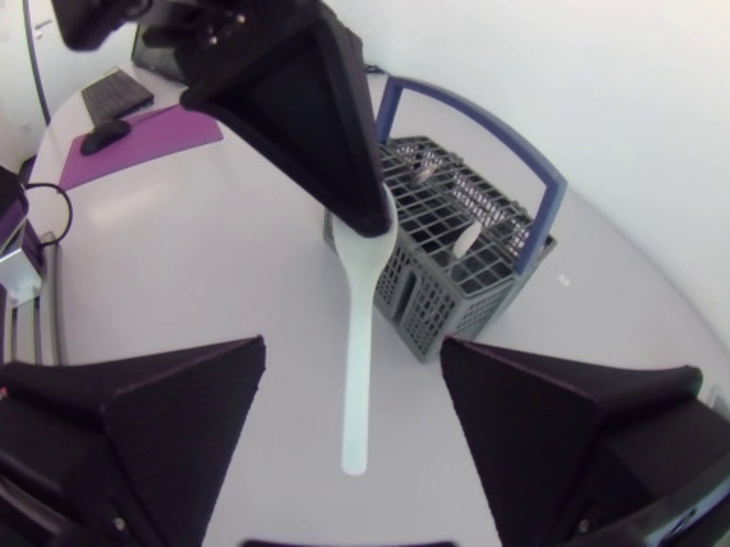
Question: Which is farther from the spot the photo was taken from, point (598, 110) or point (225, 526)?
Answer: point (598, 110)

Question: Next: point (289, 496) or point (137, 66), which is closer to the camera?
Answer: point (289, 496)

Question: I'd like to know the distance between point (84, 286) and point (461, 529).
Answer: about 493 millimeters

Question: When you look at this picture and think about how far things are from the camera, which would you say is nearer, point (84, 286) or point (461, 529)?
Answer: point (461, 529)

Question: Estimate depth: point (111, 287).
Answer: about 339 millimeters

